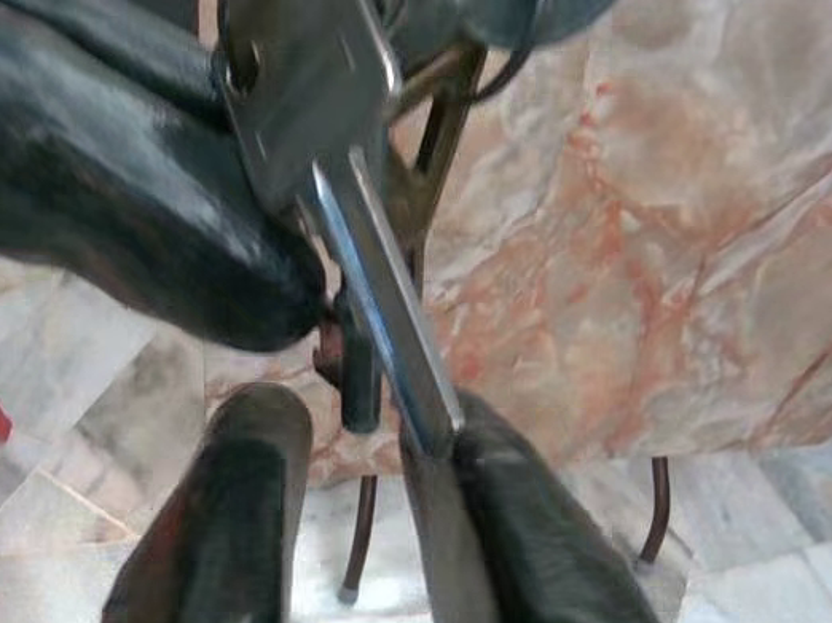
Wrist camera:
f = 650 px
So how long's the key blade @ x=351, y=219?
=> 3.7 centimetres
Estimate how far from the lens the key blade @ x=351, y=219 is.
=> 7.3 centimetres
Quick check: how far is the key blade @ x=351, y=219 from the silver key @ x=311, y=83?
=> 1.5 centimetres
